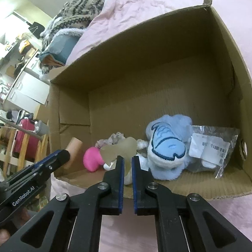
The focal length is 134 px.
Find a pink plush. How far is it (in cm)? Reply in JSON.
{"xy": [92, 158], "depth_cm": 22.6}
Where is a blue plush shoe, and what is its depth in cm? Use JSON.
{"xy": [166, 150], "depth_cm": 13.0}
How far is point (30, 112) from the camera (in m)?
1.947
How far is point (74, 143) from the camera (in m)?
0.191
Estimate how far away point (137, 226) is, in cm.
17.0
